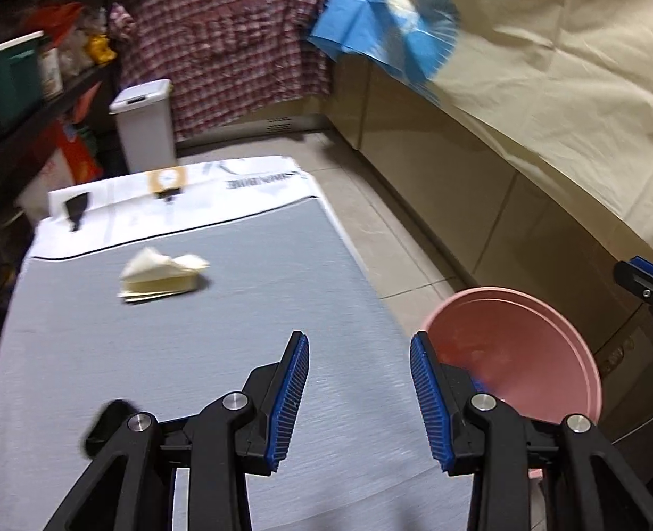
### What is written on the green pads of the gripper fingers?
The ridged pads on the gripper fingers are blue rather than green, and no writing is visible on them.

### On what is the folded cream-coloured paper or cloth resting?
On the grey surface

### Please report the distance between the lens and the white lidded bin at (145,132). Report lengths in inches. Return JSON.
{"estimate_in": 34.1}

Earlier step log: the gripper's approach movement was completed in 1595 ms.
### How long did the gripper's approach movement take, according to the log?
1595 ms

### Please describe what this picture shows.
Black grippers with blue pads are positioned over a grey-covered surface holding a folded cream item, with a pink container on the tiled floor to the right and a white lidded bin and checked cloth in the background.

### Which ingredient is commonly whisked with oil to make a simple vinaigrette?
Vinegar

